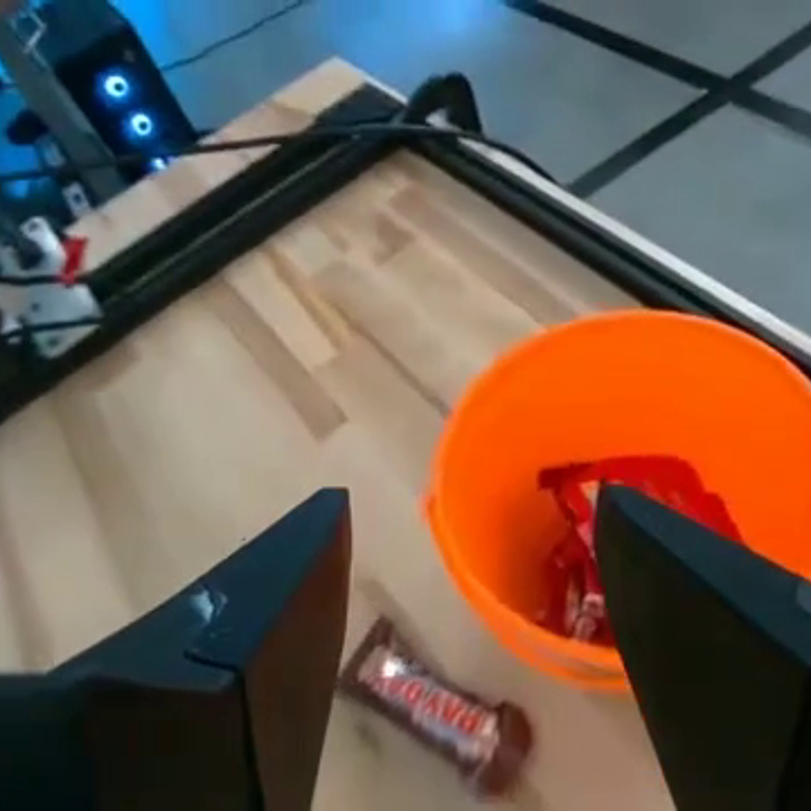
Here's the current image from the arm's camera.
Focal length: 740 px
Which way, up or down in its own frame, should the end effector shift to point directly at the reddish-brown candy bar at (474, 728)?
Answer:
down
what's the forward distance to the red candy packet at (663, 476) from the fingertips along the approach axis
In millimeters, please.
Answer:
215 mm
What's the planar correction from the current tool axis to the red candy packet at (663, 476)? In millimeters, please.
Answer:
101 mm right, 97 mm down
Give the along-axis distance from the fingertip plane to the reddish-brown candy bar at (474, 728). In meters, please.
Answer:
0.153 m
